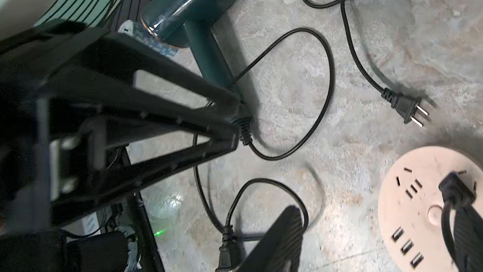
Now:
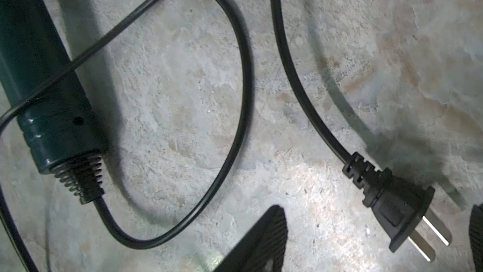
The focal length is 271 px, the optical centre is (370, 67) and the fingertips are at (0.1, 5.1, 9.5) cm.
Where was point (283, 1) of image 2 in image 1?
[348, 32]
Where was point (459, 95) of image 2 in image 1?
[429, 59]
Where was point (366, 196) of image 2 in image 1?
[391, 103]
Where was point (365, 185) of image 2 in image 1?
[390, 97]
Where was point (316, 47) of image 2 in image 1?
[365, 50]
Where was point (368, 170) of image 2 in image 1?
[392, 93]
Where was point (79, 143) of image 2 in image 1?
[241, 113]
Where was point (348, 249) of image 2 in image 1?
[385, 139]
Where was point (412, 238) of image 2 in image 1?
[414, 117]
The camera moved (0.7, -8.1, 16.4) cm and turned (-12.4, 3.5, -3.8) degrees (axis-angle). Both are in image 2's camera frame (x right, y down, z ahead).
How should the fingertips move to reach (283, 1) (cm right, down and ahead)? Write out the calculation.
Same point in image 1: (348, 32)
Lens distortion: small
Corrected for the turn = (348, 32) rotated by (12.4, -3.5, 3.8) degrees = (334, -33)
Disparity in x = 334 - 283 = 51 px
Pixels from centre = 334 - 370 = -36 px
Depth = (focal length × move right - pixels from centre × move ahead) / disparity = (271 × 0.7 - (-36) × 16.4) / 51 = (189.7 - (-590.4)) / 51 = 780.1 / 51 = 15.3 cm
Right of the camera ≈ -4.9 cm
Down from the camera ≈ -3.5 cm
Offset = (right, down, depth) - fingertips = (-4.9, -3.5, 15.3) - (0.1, 5.1, 9.5) = (-5.0, -8.6, 5.8) cm
Would closing now pinch that exact spot? no
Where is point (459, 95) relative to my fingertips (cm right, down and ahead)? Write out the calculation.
Same point in image 1: (429, 59)
Lens distortion: small
Corrected for the turn = (429, 59) rotated by (12.4, -3.5, 3.8) degrees = (416, 3)
Disparity in y = 3 - 95 = -92 px
Pixels from centre = 3 - 67 = -64 px
Depth = (focal length × move down - pixels from centre × move ahead) / disparity = (271 × (-8.1) - (-64) × 16.4) / (-92) = (-2195.1 - (-1049.6)) / (-92) = -1145.5 / (-92) = 12.5 cm
Right of the camera = (x - centre x) × depth / focal length = (459 - 370) × 12.5 / 271 = 4.1 cm
Down from the camera = (y - centre y) × depth / focal length = (95 - 67) × 12.5 / 271 = 1.3 cm
Offset = (right, down, depth) - fingertips = (4.1, 1.3, 12.5) - (0.1, 5.1, 9.5) = (4.0, -3.8, 3.0) cm
Would closing now pinch that exact spot? no
